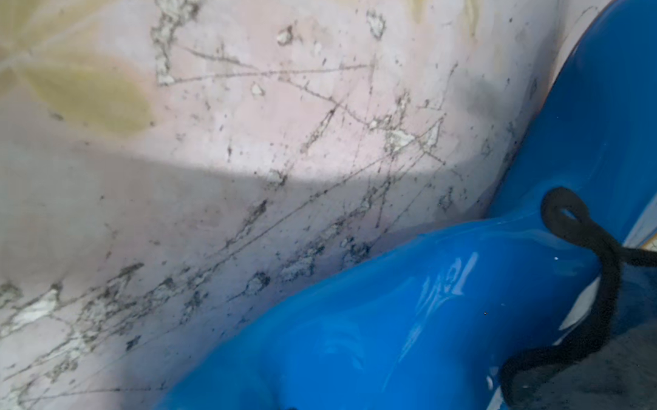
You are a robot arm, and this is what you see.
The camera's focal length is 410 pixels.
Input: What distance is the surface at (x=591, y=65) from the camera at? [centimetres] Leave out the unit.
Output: 21.9
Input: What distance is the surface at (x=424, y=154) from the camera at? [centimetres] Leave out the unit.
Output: 19.6
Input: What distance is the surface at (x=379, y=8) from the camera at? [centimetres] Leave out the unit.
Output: 14.3
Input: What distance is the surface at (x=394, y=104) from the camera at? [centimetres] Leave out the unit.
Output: 16.8
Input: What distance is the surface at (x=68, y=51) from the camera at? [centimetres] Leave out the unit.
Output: 8.0
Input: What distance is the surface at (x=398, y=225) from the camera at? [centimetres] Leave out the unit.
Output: 20.1
